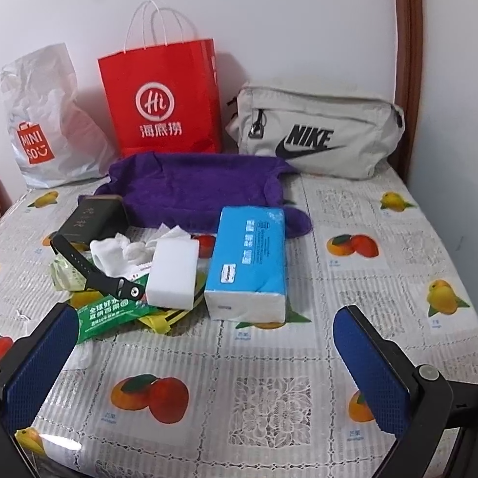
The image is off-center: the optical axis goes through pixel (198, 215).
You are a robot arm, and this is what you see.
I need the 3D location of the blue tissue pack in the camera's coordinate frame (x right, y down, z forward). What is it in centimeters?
[4.4, 6.6, 31.6]
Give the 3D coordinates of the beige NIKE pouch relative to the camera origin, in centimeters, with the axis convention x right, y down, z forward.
[22.4, -17.3, 54.2]
